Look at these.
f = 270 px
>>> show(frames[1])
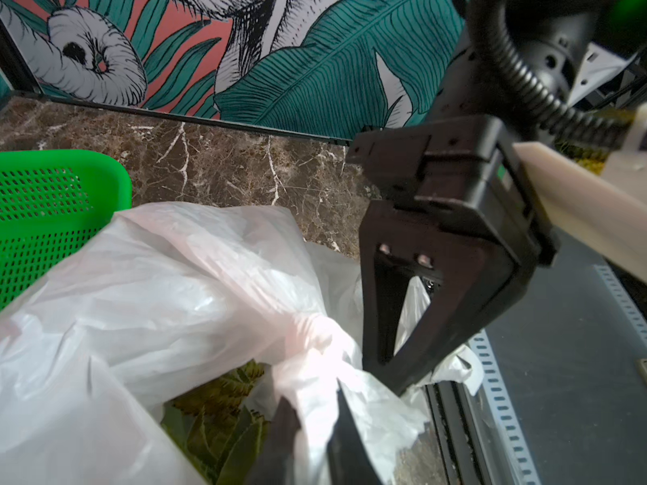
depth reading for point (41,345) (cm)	10
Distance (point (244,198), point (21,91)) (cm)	51
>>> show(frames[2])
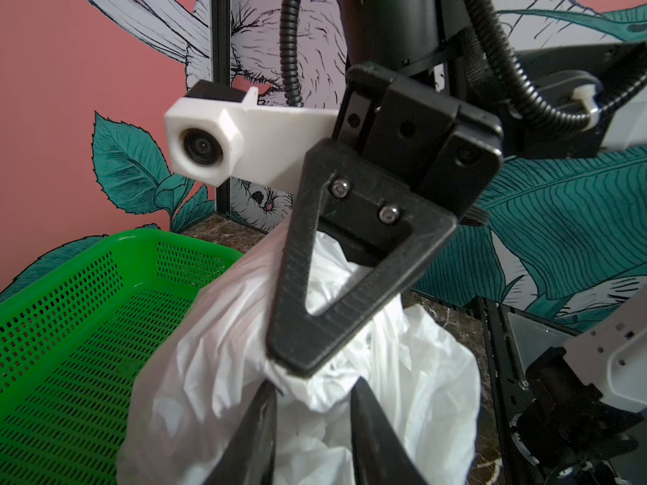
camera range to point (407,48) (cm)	14
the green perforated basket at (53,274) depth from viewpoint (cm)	36
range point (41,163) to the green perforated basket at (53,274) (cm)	18
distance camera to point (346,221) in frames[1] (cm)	51
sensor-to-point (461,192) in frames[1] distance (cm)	9
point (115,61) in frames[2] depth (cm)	45
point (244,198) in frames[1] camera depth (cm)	48
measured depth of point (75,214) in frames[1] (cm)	37
